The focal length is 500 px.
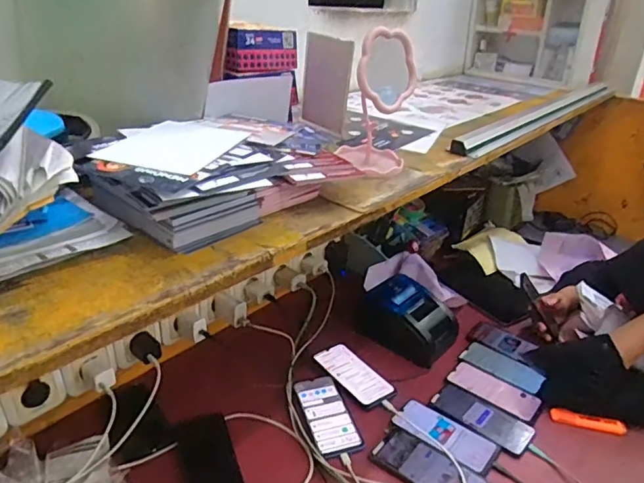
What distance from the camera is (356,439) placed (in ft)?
2.62

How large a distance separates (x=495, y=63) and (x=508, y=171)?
364 millimetres

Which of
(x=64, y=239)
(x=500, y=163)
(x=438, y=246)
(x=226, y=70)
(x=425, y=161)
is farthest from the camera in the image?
(x=500, y=163)

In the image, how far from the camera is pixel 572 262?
1.36 metres

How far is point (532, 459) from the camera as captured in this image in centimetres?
79.6

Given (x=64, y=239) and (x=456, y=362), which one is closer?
(x=64, y=239)

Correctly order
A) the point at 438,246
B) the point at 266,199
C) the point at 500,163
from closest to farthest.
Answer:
the point at 266,199 → the point at 438,246 → the point at 500,163

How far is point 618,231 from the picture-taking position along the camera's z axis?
5.325ft

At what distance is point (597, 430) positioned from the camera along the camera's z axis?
0.86 metres

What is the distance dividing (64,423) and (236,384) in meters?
0.28

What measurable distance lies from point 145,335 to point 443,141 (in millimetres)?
605

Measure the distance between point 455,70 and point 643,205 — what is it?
721mm

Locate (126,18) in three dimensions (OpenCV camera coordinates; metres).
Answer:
(-0.225, -0.256, 0.577)

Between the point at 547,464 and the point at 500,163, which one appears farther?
the point at 500,163

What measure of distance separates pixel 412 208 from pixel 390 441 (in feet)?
2.43

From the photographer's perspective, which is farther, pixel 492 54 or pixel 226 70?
pixel 492 54

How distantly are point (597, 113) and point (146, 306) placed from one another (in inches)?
64.71

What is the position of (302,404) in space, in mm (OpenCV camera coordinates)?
(-33, 281, 866)

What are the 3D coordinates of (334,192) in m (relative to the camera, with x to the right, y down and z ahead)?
(0.016, -0.061, 0.627)

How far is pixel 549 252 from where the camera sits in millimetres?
1383

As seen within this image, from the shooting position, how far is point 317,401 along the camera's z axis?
86.9cm

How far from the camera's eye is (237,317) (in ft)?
2.99

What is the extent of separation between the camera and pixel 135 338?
82.4 cm
